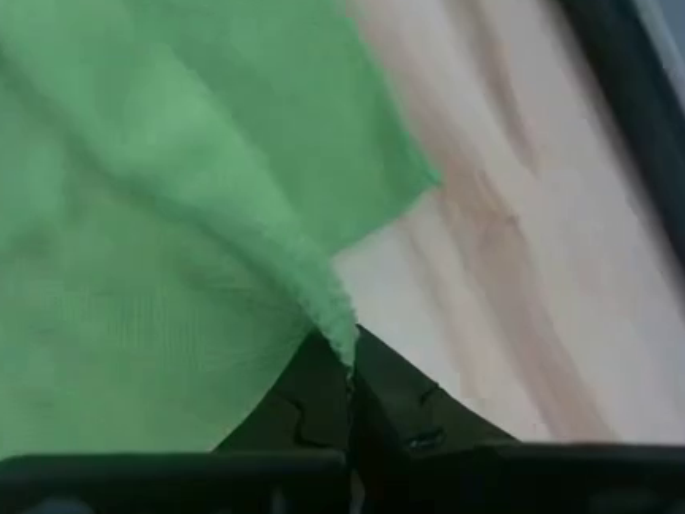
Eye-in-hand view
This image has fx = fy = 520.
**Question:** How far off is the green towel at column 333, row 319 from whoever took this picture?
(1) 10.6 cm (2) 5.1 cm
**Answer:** (1)

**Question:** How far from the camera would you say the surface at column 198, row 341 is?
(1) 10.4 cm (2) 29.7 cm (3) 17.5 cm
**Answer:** (3)

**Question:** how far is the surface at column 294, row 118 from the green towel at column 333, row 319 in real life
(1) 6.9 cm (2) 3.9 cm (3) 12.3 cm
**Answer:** (3)

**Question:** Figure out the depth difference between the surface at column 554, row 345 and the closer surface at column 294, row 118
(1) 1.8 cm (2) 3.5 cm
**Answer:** (2)

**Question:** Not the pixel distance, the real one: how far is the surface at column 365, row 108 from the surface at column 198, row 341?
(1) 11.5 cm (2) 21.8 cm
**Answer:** (1)

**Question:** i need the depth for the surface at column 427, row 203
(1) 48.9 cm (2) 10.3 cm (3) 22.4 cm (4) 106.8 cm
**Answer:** (3)

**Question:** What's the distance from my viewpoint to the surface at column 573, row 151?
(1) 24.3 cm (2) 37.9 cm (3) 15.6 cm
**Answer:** (1)

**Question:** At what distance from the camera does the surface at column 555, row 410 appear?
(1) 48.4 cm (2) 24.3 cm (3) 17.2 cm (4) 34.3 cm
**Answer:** (2)

